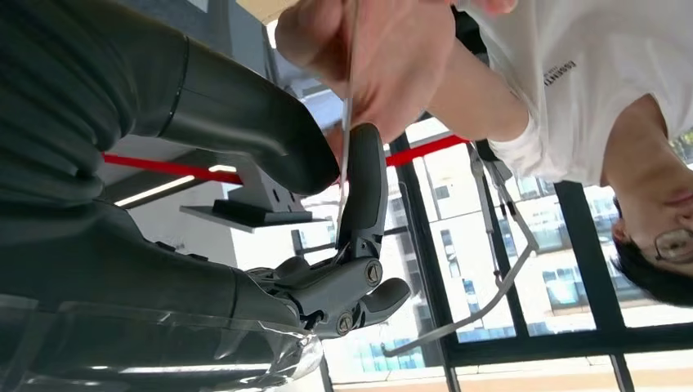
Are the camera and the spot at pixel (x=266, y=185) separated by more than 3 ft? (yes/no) yes
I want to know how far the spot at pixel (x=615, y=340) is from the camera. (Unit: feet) 8.4 ft
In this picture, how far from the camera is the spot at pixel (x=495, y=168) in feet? 7.6 ft
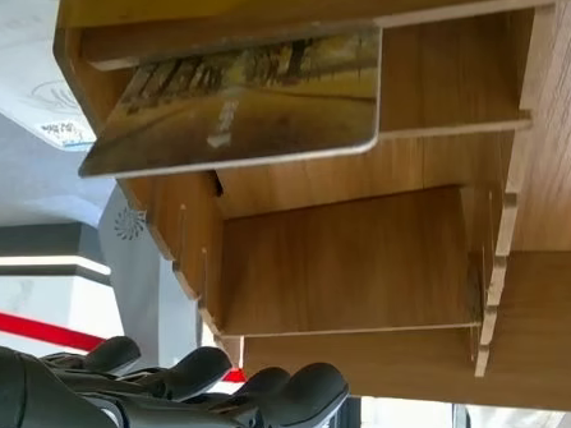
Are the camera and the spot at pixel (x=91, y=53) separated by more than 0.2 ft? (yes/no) yes
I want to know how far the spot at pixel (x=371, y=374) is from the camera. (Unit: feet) 0.8 ft
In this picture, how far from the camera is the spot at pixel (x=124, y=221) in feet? 4.4 ft
